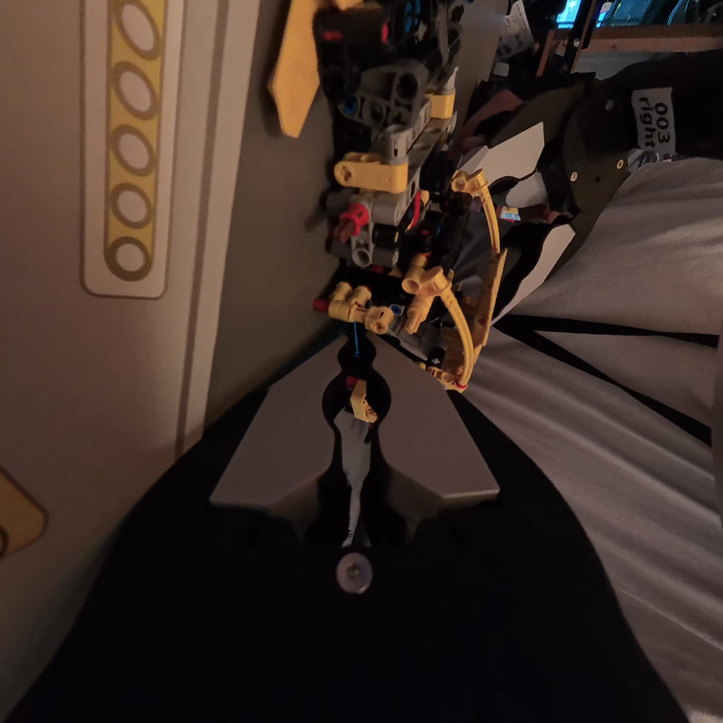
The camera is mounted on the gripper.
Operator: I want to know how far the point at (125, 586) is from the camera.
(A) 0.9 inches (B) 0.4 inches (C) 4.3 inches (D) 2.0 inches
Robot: (D)
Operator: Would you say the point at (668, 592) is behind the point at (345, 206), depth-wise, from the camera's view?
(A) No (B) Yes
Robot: (B)
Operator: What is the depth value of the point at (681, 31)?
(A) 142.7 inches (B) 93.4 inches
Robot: (A)
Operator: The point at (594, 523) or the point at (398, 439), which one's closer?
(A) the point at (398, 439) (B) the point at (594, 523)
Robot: (A)
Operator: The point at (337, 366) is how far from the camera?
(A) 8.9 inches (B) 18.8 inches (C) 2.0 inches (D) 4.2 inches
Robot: (D)
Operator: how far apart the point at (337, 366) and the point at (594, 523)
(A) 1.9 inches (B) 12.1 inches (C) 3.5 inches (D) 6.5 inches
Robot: (B)
